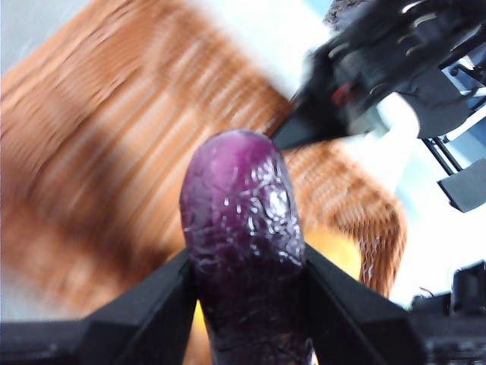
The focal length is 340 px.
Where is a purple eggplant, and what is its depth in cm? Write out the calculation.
Location: (243, 227)
Edges: (190, 264), (303, 240)
Size in the image = √((303 − 190)² + (264 − 240)²) = 116 px
Real size ≈ 3.4 cm
Depth = focal length × real size / size in the image = 340 × 3.4 / 116 = 10.0 cm
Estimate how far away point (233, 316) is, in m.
0.100
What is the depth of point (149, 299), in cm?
8.4
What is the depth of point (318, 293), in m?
0.094
